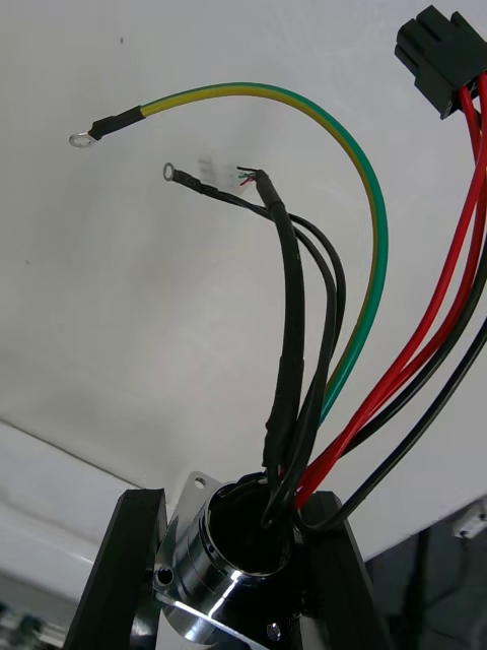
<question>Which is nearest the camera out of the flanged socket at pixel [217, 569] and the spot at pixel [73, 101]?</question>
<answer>The flanged socket at pixel [217, 569].</answer>
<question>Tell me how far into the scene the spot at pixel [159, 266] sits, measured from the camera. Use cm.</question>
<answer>Roughly 31.3 centimeters.</answer>
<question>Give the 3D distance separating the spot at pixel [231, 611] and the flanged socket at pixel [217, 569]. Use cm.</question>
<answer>Roughly 0.8 centimeters.</answer>
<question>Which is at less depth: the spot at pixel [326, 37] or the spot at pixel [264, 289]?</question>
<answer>The spot at pixel [326, 37].</answer>
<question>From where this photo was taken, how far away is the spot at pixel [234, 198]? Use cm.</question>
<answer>Roughly 27.9 centimeters.</answer>
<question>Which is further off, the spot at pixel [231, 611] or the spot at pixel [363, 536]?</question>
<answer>The spot at pixel [363, 536].</answer>
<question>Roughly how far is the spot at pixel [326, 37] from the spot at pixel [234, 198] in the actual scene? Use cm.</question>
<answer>Roughly 10.8 centimeters.</answer>
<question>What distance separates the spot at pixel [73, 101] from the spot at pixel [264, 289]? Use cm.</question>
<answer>Roughly 18.5 centimeters.</answer>
